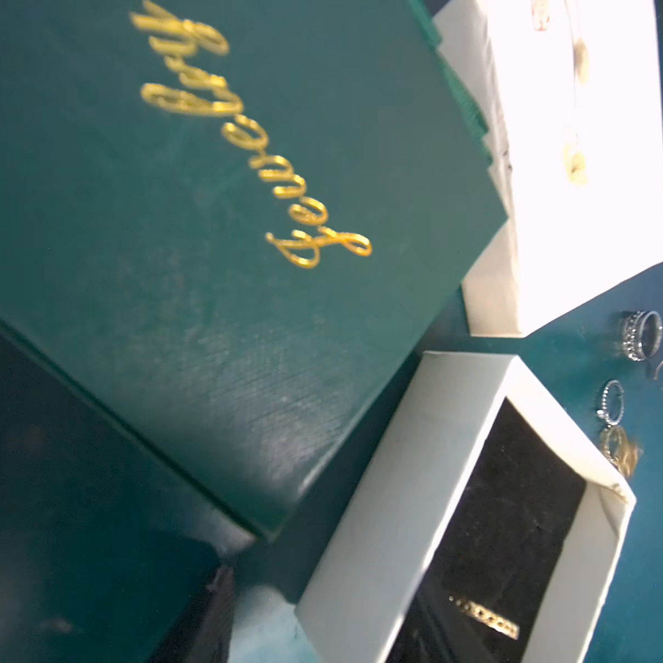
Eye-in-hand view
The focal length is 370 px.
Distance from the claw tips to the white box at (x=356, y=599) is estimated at 0.5 in.
